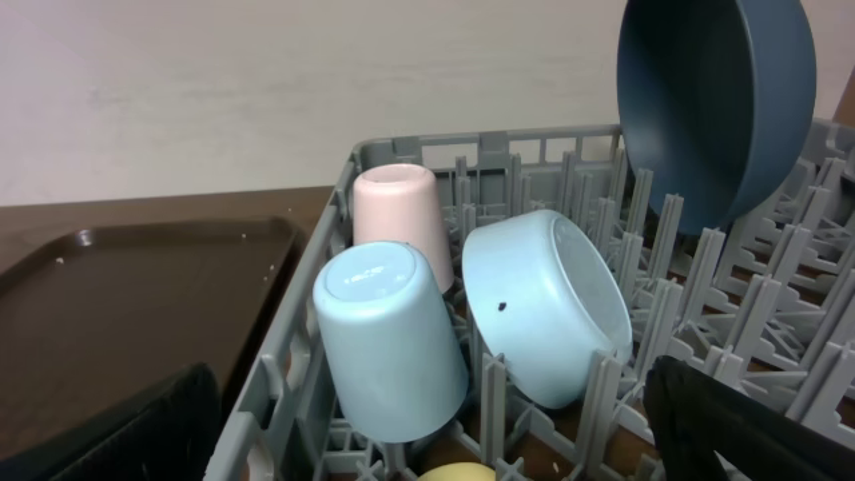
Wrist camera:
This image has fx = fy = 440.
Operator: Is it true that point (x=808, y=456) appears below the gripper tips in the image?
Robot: Yes.
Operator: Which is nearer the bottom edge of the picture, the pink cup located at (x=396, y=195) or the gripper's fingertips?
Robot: The gripper's fingertips.
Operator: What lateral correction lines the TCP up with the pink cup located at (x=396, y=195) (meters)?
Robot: 0.019 m to the left.
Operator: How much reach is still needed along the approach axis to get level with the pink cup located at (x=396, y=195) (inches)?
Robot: 7.5 in.
